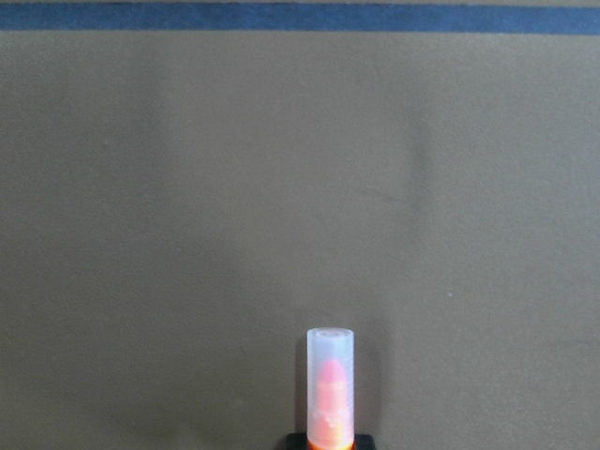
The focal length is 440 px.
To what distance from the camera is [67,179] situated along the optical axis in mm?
158

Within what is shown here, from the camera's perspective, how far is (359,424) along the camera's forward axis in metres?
0.15

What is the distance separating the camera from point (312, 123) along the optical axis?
158mm

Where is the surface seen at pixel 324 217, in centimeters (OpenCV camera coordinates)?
(0.9, -0.4, 15.7)

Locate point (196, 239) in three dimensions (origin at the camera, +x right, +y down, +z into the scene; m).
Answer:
(-0.037, 0.004, 0.157)

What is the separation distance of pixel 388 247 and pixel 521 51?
0.282 ft

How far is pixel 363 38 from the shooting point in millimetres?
158

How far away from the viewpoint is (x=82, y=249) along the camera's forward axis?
0.16 meters

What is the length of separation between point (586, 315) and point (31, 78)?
0.22 m

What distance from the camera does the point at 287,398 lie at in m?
0.15

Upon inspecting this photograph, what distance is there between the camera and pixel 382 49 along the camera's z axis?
0.16 metres

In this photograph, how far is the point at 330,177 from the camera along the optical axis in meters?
0.16

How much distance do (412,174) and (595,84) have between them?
0.07 meters

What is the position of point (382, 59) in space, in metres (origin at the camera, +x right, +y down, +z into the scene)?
(0.030, -0.061, 0.158)

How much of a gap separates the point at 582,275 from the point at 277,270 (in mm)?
109

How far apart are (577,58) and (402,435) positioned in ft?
0.49

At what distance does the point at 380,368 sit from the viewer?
0.16 meters
